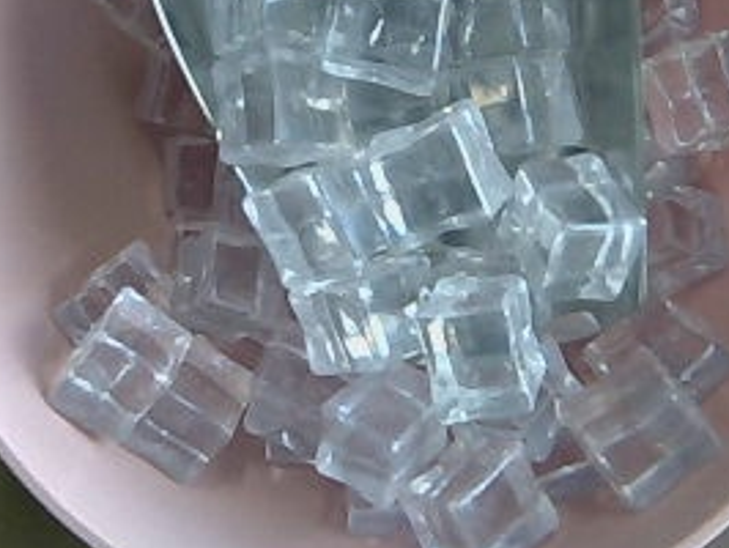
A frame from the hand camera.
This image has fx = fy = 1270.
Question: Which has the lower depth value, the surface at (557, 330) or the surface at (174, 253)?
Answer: surface at (557, 330)

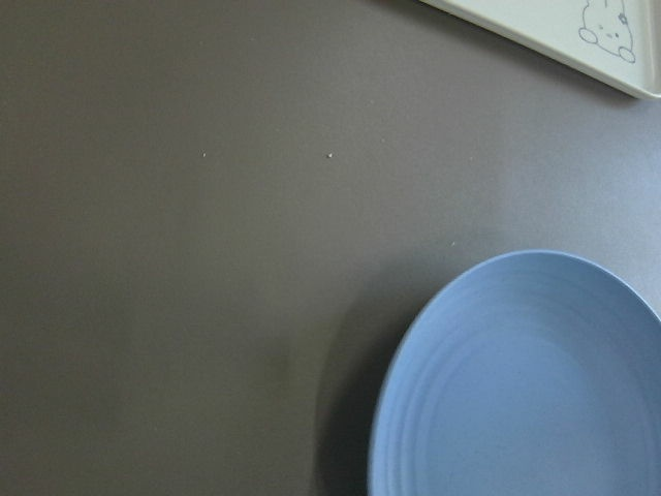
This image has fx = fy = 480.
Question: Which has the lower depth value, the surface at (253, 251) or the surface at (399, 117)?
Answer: surface at (253, 251)

